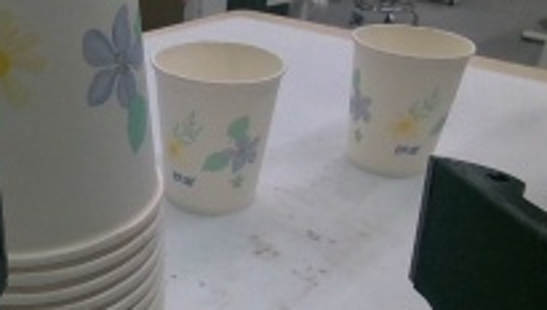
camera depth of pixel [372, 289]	0.9 ft
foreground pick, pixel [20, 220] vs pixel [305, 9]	pixel [20, 220]
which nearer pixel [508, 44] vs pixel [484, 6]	pixel [508, 44]
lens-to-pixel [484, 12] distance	13.3 ft
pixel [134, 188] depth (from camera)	0.4 ft
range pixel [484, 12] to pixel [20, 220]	13.9 ft
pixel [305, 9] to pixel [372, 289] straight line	9.5 ft
